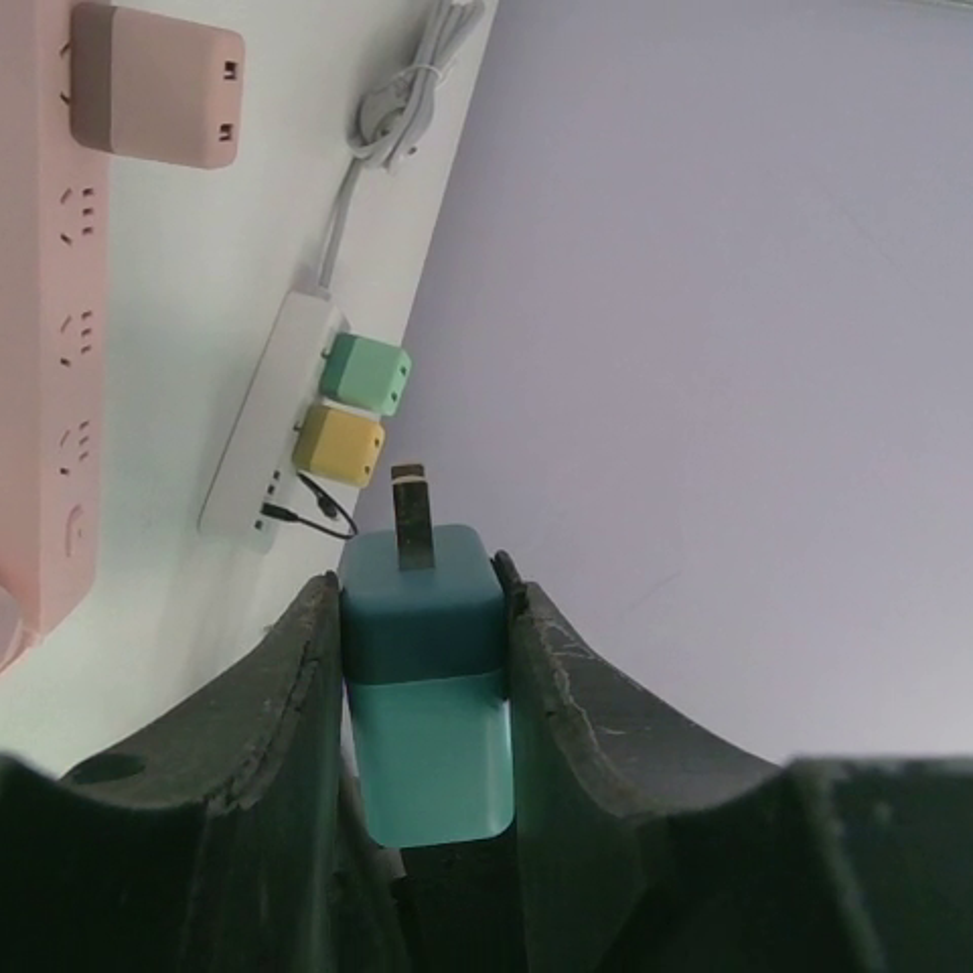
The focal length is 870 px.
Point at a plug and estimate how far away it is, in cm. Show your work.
Location: (157, 65)
Endpoints: (72, 72), (240, 101)
Span in the image = sqrt((240 - 72)**2 + (101 - 72)**2) = 170 px
True span ~ 5.0 cm
Distance = focal length * true span / span in the image = 870 * 5.0 / 170 = 25.6 cm
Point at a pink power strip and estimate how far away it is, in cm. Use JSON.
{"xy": [37, 181], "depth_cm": 26.0}
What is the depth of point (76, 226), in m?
0.28
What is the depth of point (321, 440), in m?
0.54
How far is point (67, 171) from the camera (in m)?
0.27
